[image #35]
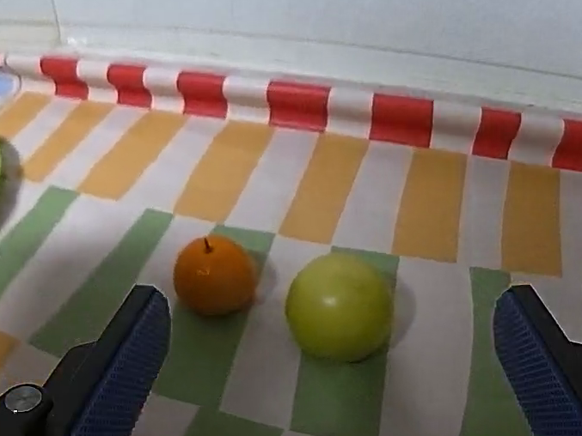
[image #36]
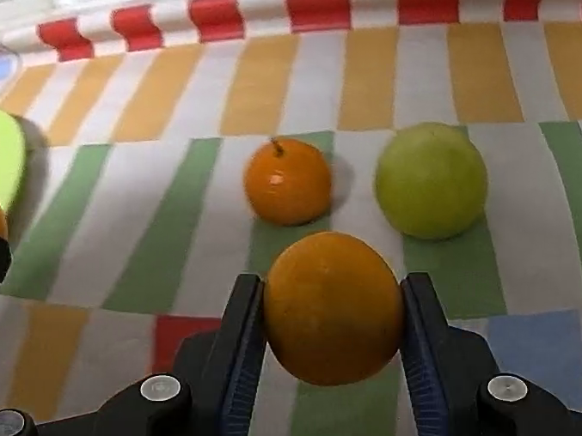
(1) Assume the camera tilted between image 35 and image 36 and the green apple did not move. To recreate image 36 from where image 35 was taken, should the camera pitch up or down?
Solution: Down
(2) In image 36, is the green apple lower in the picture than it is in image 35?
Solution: No
